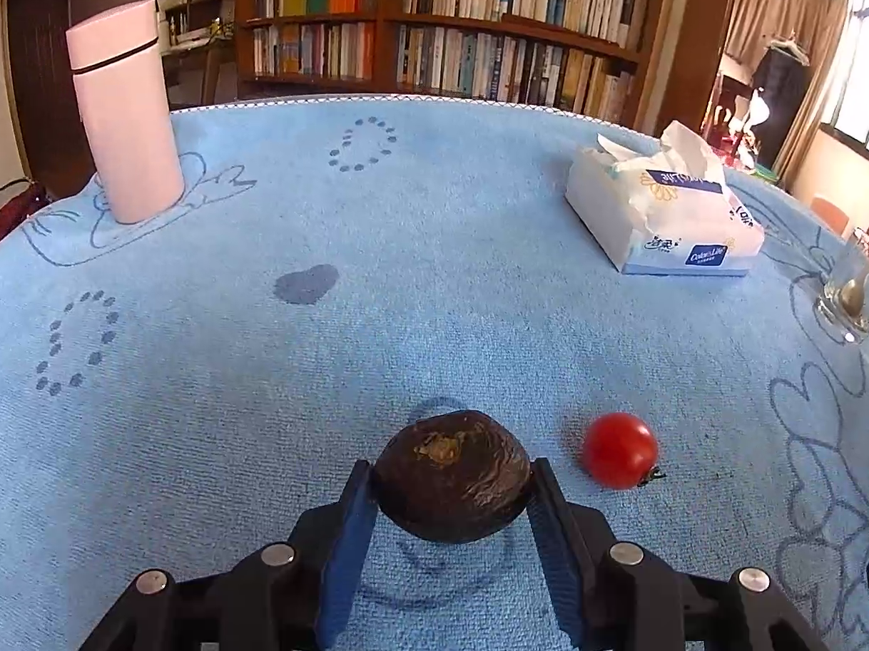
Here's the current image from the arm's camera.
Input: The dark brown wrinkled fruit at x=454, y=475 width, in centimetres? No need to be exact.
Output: 4 centimetres
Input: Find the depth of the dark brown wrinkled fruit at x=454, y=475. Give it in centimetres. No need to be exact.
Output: 11 centimetres or so.
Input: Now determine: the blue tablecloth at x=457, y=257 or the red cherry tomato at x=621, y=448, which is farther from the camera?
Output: The farther one is the blue tablecloth.
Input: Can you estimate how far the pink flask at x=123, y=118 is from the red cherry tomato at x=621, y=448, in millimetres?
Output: approx 330 millimetres
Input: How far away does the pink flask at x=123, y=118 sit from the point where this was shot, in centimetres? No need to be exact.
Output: Depth: 19 centimetres.
